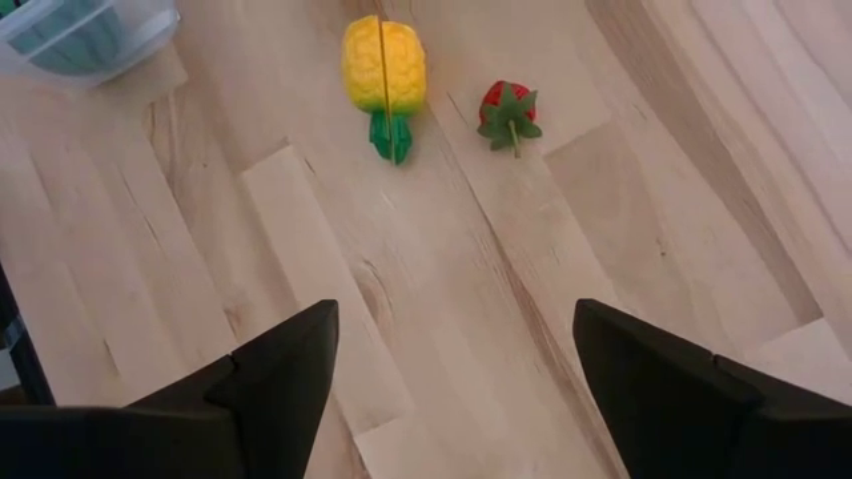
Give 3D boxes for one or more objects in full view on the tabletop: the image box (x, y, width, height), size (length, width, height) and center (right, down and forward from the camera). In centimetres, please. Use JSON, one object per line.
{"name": "yellow toy pineapple", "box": [342, 16, 84, 149], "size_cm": [7.3, 4.4, 4.7], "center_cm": [-2.2, -8.3, 25.5]}
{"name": "red toy strawberry", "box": [478, 80, 64, 77], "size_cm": [3.6, 3.3, 3.4], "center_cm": [4.9, -6.8, 25.1]}

